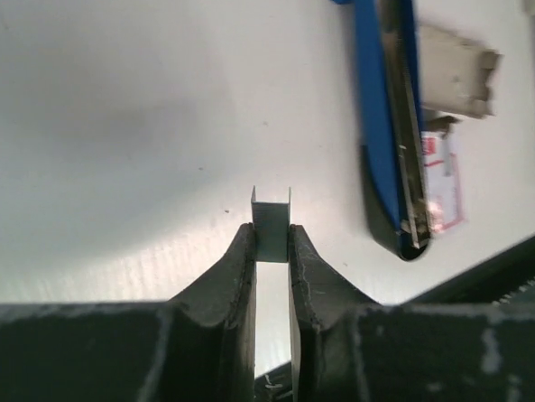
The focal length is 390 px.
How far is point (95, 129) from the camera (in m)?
0.153
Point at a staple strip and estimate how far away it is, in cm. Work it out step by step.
Position in the image: (270, 214)
Opposite edges: (270, 202), (270, 262)
Apparent size = 262 − 202 = 60 px
Real size ≈ 2.0 cm
Depth = focal length × real size ÷ apparent size = 390 × 2.0 ÷ 60 = 13.0 cm
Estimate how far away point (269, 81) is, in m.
0.182
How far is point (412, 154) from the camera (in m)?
0.194
